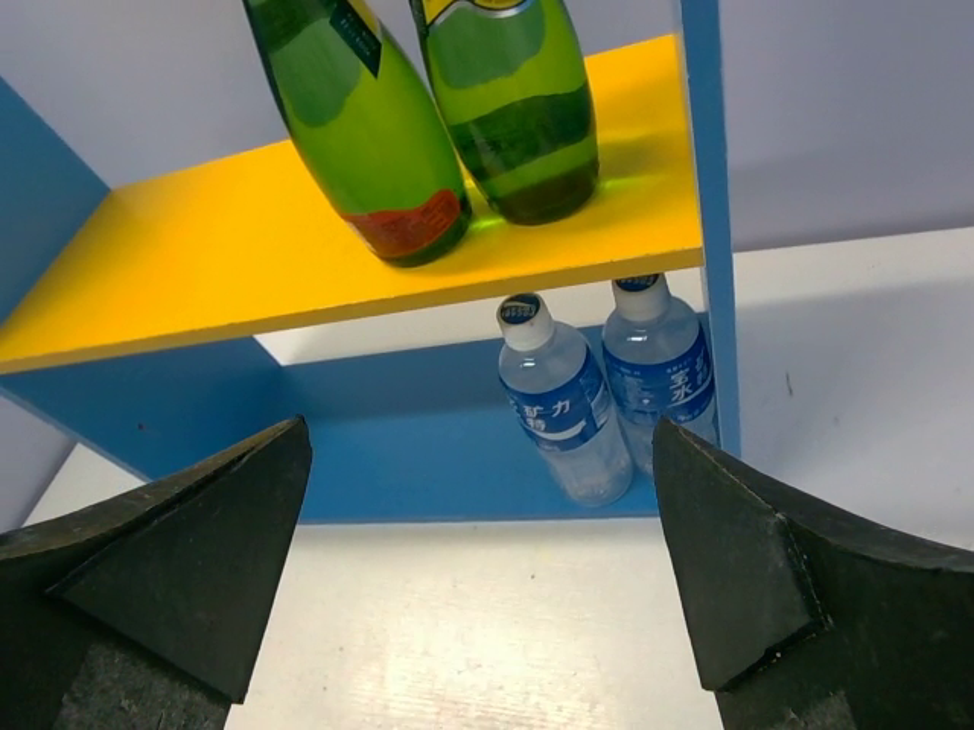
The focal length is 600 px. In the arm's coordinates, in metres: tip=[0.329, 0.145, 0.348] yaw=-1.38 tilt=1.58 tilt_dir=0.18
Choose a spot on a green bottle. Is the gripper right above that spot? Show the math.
Green bottle: pixel (506, 67)
Spot straight below the gripper: (670, 705)
Offset right in the picture ≈ 0.014 m (measured in the arm's xy plane; from this camera angle, the point appears left of the landing spot)
Offset up in the picture ≈ 0.162 m
Picture right, in the arm's axes = (cos(yaw), sin(yaw)) = (cos(-1.38), sin(-1.38)) = (0.190, -0.982)
Picture up, in the arm's axes = (-sin(yaw), cos(yaw)) = (0.982, 0.190)
Move = offset right × picture right + offset up × picture up = 0.014 × (0.190, -0.982) + 0.162 × (0.982, 0.190) = (0.162, 0.017) m
Target = tip + move = (0.329, 0.145) + (0.162, 0.017) = (0.491, 0.162) m
Length of the move = √(0.162² + 0.017²) = 0.163 m
Lined up (within 0.02 m)? 0.163 ≥ 0.02, so no
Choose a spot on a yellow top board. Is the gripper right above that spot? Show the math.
Yellow top board: pixel (221, 250)
Spot straight below the gripper: (670, 705)
Offset right in the picture ≈ -0.211 m
Offset up in the picture ≈ 0.227 m
Picture right, in the arm's axes = (cos(yaw), sin(yaw)) = (cos(-1.38), sin(-1.38)) = (0.190, -0.982)
Picture up, in the arm's axes = (-sin(yaw), cos(yaw)) = (0.982, 0.190)
Move = offset right × picture right + offset up × picture up = -0.211 × (0.190, -0.982) + 0.227 × (0.982, 0.190) = (0.183, 0.250) m
Target = tip + move = (0.329, 0.145) + (0.183, 0.250) = (0.512, 0.395) m
Length of the move = √(0.183² + 0.250²) = 0.310 m
Lined up (within 0.02 m)? 0.310 ≥ 0.02, so no
